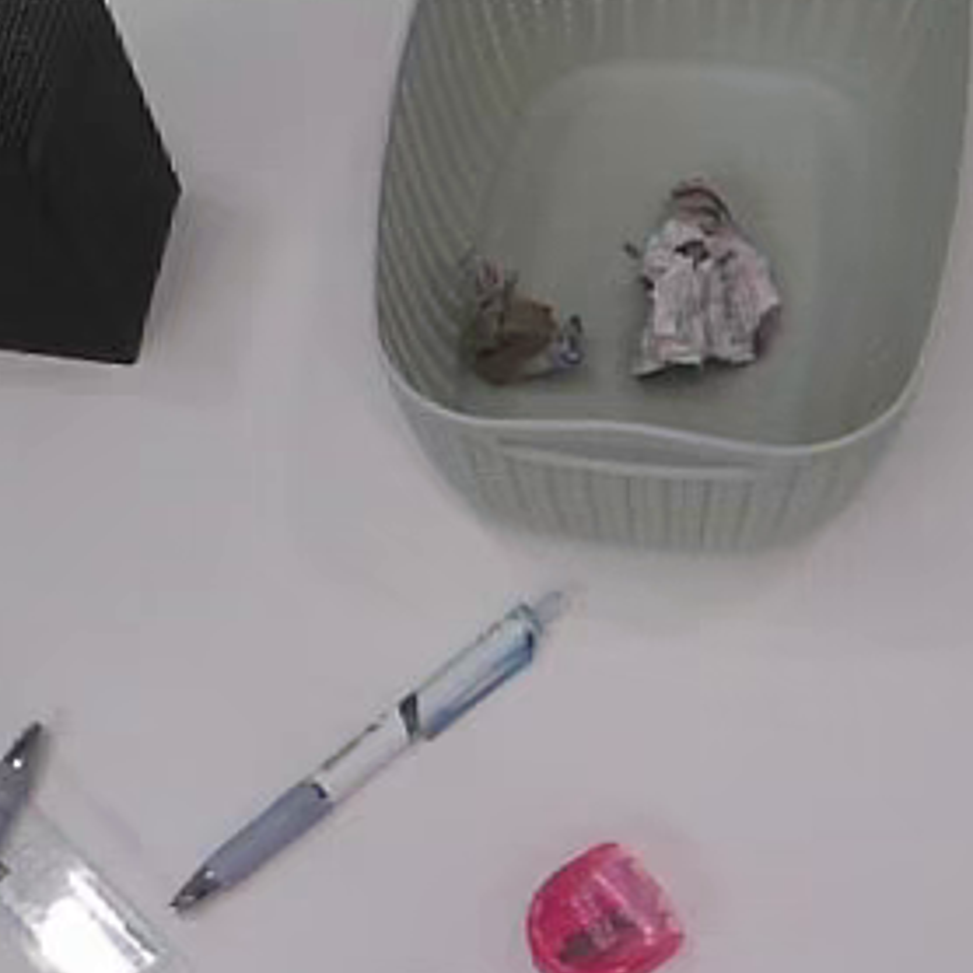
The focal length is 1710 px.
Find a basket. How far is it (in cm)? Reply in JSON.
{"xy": [572, 78], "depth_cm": 58.8}
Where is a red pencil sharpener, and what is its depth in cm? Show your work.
Pixel: (603, 925)
Endpoints: (540, 964), (656, 886)
Span in the image = sqrt((656 - 540)**2 + (964 - 886)**2) = 140 px
Real span ~ 4.0 cm
Depth = focal length * real span / span in the image = 1710 * 4.0 / 140 = 48.9 cm
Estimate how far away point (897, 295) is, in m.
0.51
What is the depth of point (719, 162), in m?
0.57
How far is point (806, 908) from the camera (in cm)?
49.2
